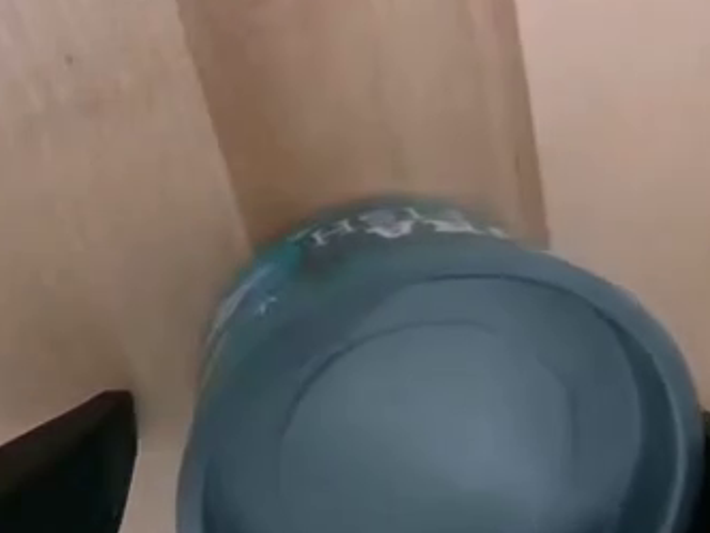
How far apart are the jaw tips and the low bluish-grey can in millimeters? Roughly is fine.
26 millimetres
